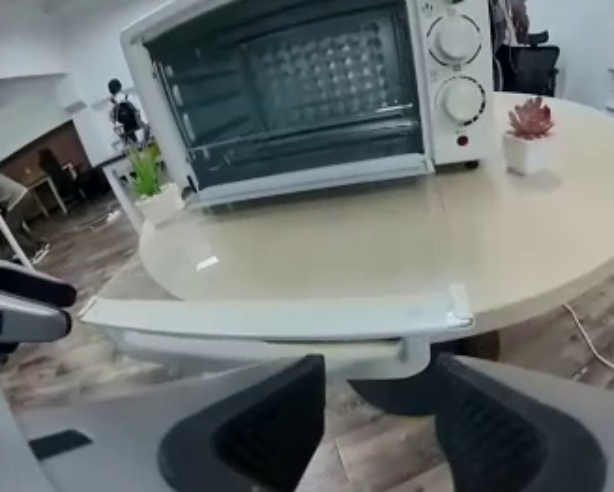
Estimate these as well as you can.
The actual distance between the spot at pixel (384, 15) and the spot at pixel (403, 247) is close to 24.8 cm.
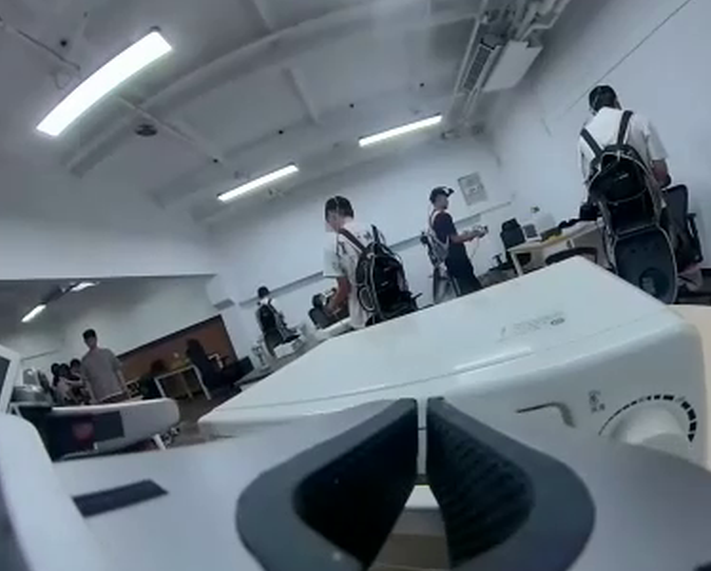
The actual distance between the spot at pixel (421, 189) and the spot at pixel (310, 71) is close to 253.6 cm.
